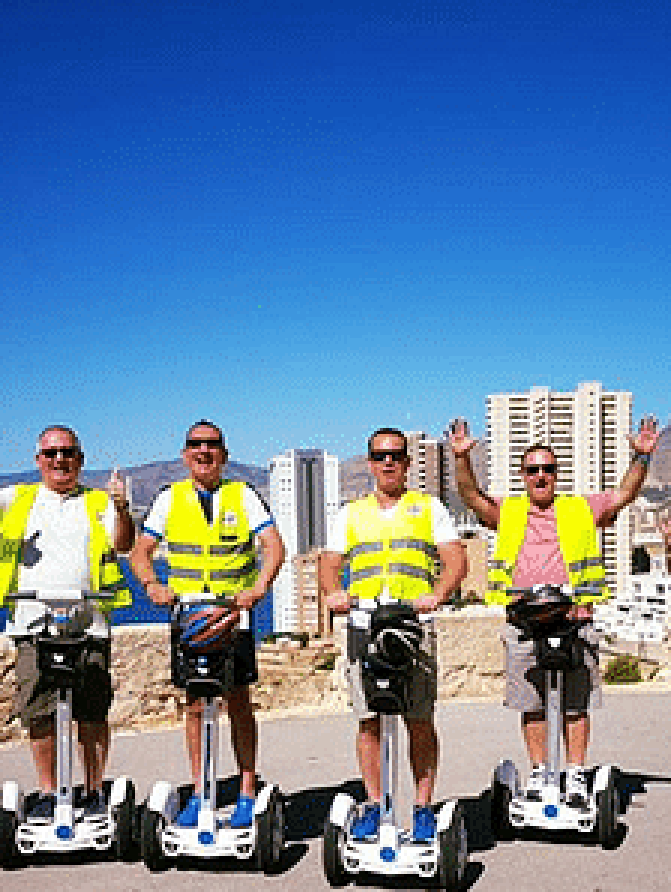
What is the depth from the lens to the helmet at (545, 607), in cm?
617.6
